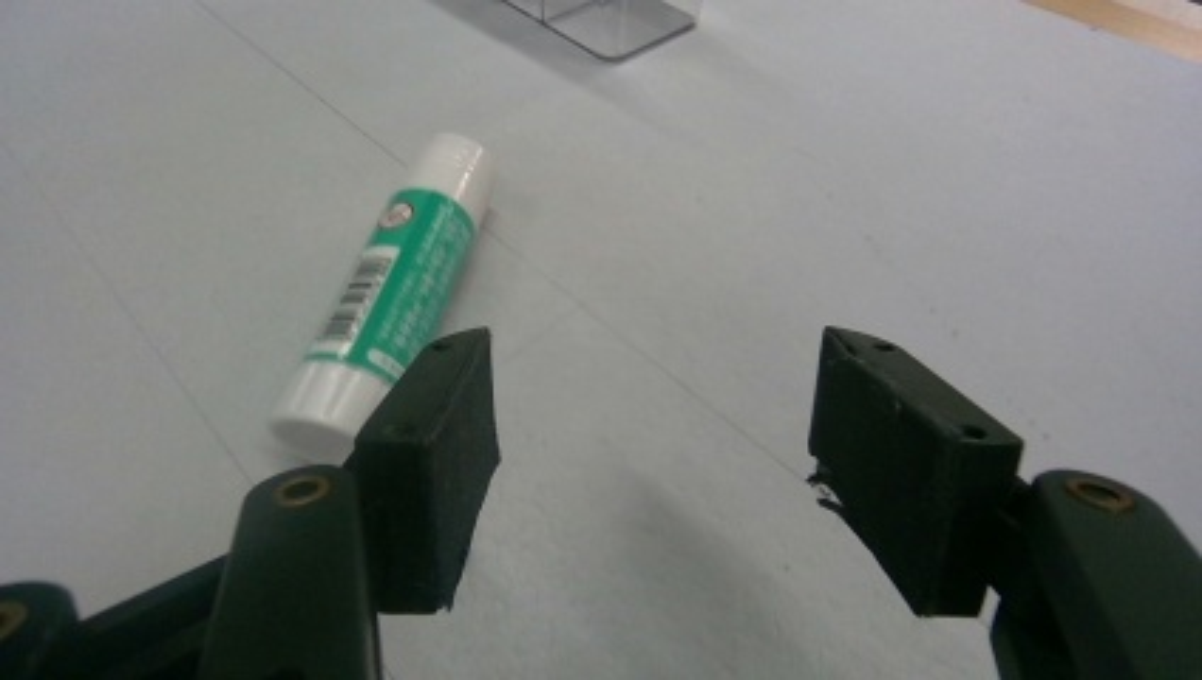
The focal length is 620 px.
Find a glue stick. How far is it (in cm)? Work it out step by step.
Location: (381, 324)
Edges: (350, 278), (437, 326)
Apparent size = sqrt((437 - 350)^2 + (326 - 278)^2) = 99 px
Real size: about 2.3 cm
Distance = focal length * real size / apparent size = 620 * 2.3 / 99 = 14.4 cm
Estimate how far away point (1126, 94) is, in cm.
25.8
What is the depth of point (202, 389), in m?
0.155
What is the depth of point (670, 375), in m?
0.164
